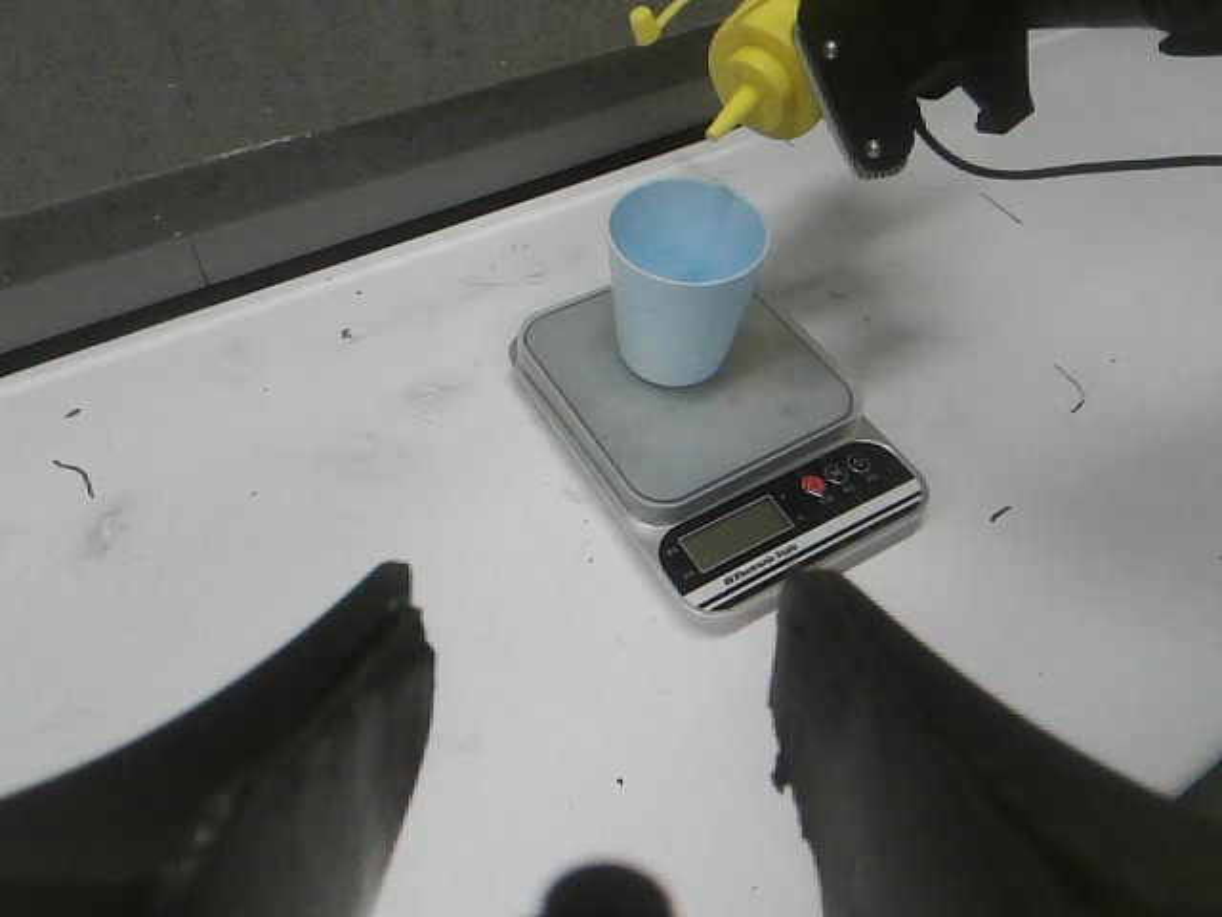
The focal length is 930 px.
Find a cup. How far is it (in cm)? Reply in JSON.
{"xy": [690, 243], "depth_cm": 47.0}
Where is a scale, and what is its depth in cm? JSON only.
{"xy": [749, 476], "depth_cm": 45.4}
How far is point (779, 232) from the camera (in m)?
0.626
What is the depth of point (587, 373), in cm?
48.4
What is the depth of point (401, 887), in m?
0.359
